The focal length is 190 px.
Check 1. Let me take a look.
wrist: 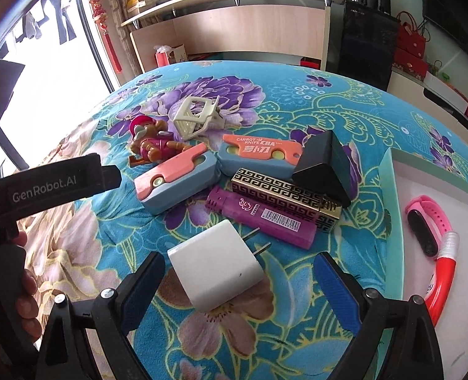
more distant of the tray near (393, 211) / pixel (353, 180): pixel (353, 180)
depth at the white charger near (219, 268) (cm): 9.2
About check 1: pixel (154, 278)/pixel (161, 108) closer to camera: pixel (154, 278)
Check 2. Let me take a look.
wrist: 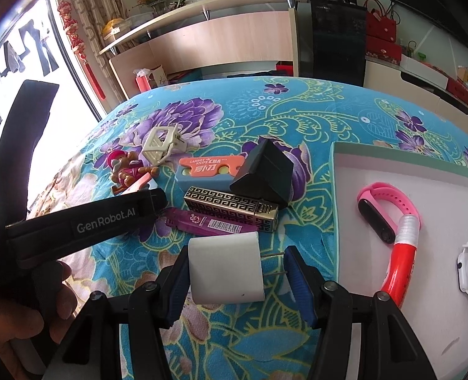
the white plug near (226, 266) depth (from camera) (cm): 9.7
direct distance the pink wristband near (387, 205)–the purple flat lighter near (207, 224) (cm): 16.4
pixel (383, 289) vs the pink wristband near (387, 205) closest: pixel (383, 289)
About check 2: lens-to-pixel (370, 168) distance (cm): 15.9
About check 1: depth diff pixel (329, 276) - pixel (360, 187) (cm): -6.0
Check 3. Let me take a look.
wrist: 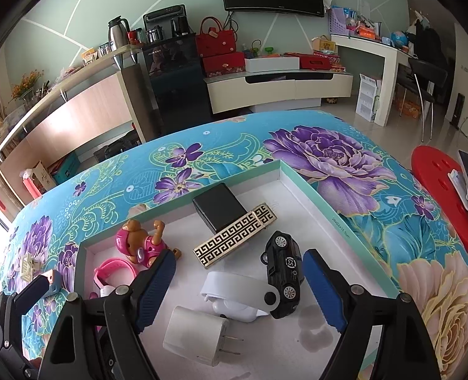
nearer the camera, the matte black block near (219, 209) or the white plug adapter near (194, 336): white plug adapter
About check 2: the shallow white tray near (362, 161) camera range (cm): 15.7
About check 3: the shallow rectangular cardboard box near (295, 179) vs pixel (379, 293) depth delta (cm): 10.0
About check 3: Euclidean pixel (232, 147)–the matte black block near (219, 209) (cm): 15.1
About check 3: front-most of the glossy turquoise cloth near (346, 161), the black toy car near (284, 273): black toy car
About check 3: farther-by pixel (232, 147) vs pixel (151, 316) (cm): 24.5
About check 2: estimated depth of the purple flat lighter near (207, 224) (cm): 14.9
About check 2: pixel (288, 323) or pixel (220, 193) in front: pixel (288, 323)
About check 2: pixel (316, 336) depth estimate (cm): 8.8
